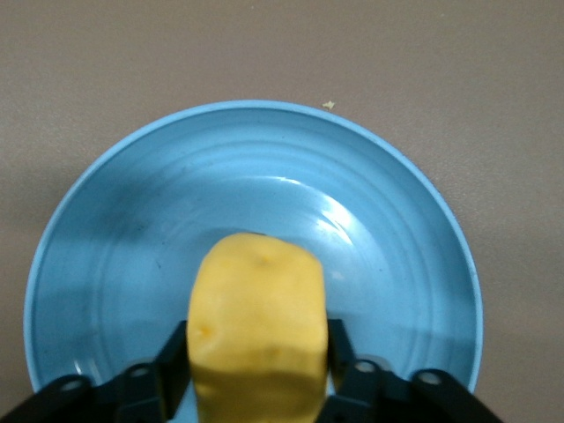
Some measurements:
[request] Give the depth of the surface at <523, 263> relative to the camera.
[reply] Roughly 16.7 centimetres from the viewpoint.
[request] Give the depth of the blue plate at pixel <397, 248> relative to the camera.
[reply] Roughly 15.7 centimetres from the viewpoint.
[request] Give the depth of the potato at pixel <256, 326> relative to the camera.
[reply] Roughly 12.0 centimetres from the viewpoint.
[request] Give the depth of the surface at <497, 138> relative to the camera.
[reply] Roughly 16.4 centimetres from the viewpoint.
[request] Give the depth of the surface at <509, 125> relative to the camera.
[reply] Roughly 16.4 centimetres from the viewpoint.
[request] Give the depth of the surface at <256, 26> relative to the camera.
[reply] Roughly 16.3 centimetres from the viewpoint.
